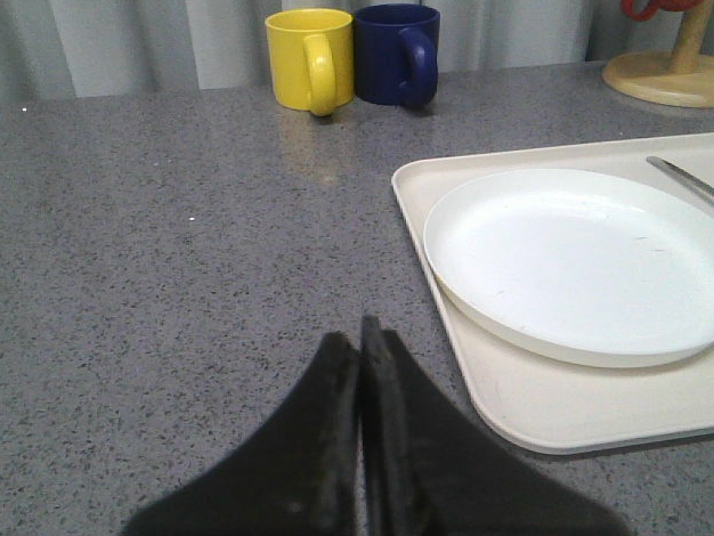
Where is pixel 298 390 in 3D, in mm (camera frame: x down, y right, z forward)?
(19, -9, 90)

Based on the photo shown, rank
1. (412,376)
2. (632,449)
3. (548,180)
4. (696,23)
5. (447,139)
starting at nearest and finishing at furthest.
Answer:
(412,376)
(632,449)
(548,180)
(447,139)
(696,23)

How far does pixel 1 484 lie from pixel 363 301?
0.194 m

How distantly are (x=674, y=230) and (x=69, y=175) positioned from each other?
0.469 meters

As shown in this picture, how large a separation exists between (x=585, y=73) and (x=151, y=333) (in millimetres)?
552

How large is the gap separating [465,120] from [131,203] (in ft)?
1.031

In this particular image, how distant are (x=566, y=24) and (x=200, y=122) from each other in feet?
1.378

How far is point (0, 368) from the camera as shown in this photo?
0.992 ft

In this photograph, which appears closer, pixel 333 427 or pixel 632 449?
pixel 333 427

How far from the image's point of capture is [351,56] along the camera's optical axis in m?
0.564

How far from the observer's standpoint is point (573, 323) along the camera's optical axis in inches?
12.26

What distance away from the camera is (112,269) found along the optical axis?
367 mm

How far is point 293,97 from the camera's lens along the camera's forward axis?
56.6cm

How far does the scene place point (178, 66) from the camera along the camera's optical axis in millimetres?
634

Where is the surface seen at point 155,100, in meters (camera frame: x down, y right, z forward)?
(-0.184, -0.221, 0.610)

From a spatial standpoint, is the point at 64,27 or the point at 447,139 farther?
the point at 64,27

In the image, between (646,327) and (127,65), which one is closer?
(646,327)

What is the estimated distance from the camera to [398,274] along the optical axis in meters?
0.354

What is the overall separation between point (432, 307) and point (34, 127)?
46.4 cm

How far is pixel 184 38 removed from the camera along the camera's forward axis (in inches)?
24.04

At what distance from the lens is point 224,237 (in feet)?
1.285

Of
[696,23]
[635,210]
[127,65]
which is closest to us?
[635,210]

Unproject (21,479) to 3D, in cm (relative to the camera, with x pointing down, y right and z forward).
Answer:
(9.2, -14.7, 25.1)
